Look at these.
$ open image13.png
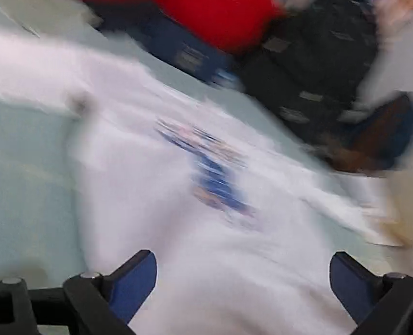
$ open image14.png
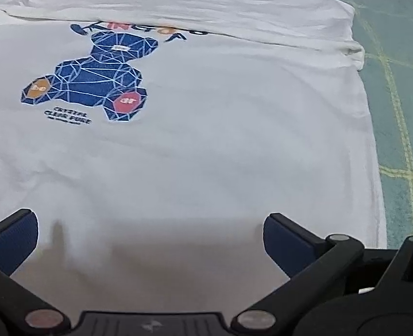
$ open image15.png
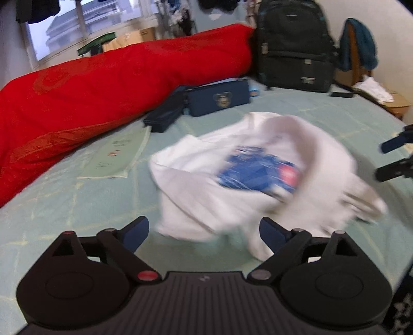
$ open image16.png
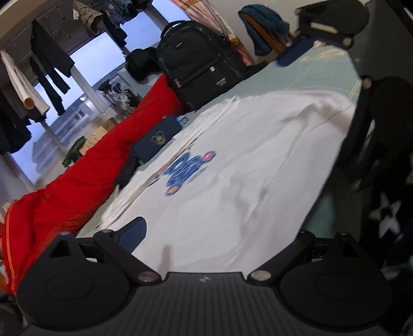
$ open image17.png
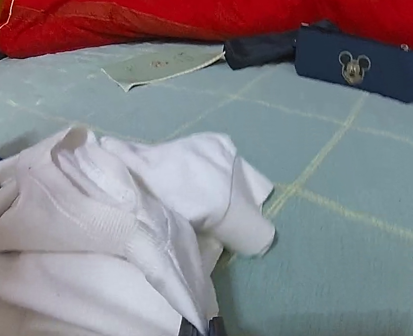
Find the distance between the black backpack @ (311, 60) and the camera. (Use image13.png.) 36.1 inches
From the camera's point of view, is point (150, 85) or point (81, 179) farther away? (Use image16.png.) point (150, 85)
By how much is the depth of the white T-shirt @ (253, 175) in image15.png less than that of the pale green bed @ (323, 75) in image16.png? 2.8 inches
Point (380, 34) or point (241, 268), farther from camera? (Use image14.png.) point (380, 34)
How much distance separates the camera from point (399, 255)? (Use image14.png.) 3.2 inches
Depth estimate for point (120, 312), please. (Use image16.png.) 1.6 inches
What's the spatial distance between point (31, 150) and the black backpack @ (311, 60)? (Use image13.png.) 32.0 inches
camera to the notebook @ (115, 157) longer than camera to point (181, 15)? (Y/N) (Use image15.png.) N
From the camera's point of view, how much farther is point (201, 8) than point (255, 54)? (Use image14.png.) 2.5 inches
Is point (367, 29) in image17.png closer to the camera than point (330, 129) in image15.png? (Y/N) N
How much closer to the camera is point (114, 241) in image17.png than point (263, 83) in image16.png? 12.5 inches
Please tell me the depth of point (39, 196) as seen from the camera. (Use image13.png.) 10.2 inches
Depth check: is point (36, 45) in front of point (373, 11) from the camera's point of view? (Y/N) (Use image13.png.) Y
